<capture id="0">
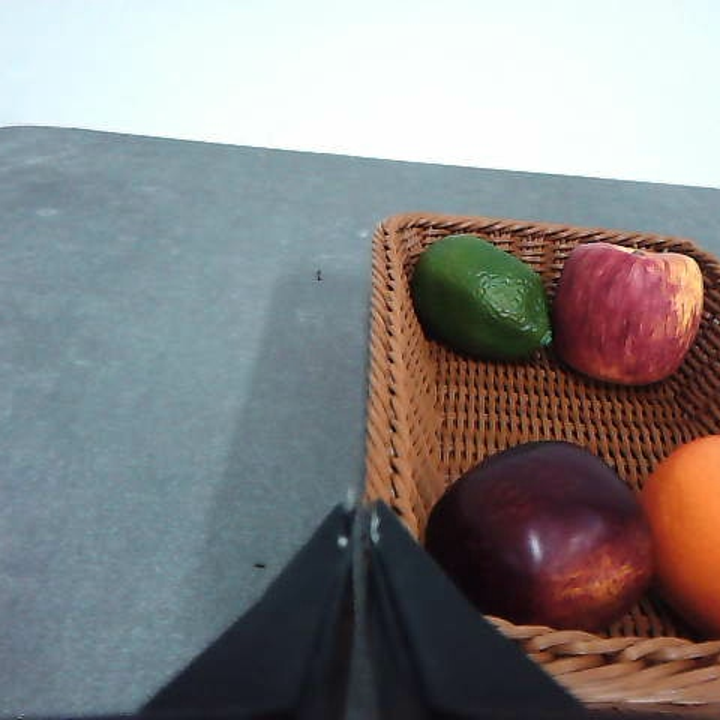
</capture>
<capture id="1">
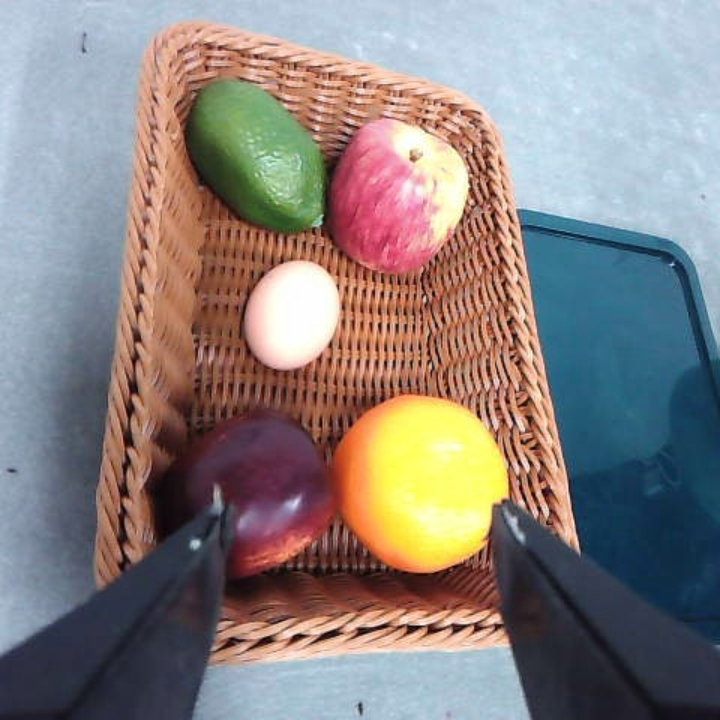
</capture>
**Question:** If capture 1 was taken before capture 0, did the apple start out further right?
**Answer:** no

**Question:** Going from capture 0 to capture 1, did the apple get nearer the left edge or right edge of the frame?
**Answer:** left edge

